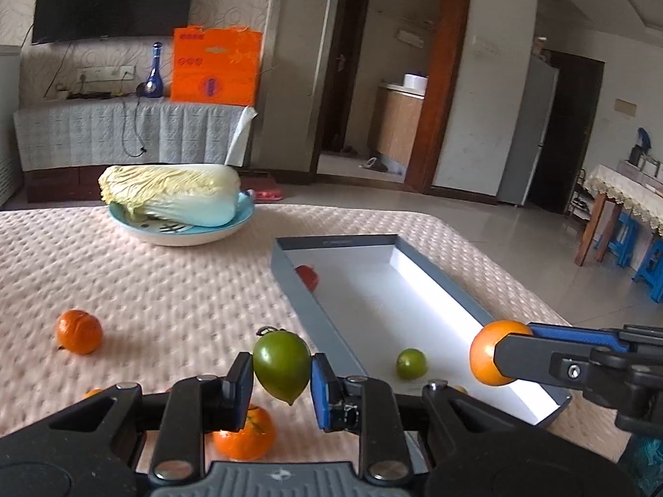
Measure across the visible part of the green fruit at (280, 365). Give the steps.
True size ≈ 2.9 cm
Endpoints: (273, 397), (289, 331)
Size in the image = √((289 − 273)² + (397 − 331)²) = 68 px
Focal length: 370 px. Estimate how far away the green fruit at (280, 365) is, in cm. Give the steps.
Depth = focal length × true size ÷ size in the image = 370 × 2.9 ÷ 68 = 15.8 cm
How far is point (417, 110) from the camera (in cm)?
279.7
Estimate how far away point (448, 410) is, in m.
0.081
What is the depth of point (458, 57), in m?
2.082
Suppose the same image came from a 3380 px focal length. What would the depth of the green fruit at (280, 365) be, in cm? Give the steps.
Depth = focal length × true size ÷ size in the image = 3380 × 2.9 ÷ 68 = 144.1 cm
